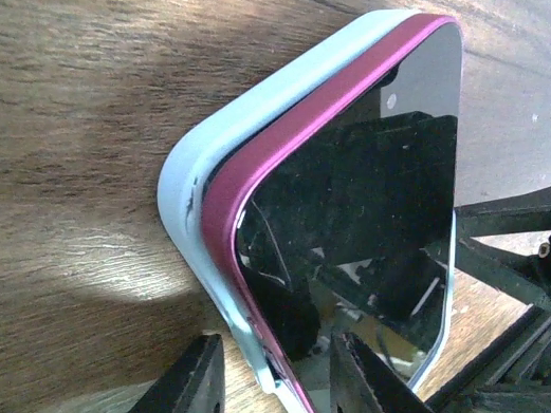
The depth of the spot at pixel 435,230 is 5 in.
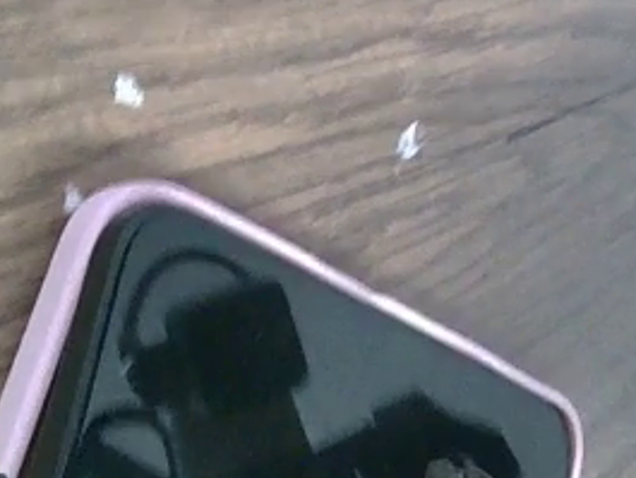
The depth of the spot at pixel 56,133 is 6 in.
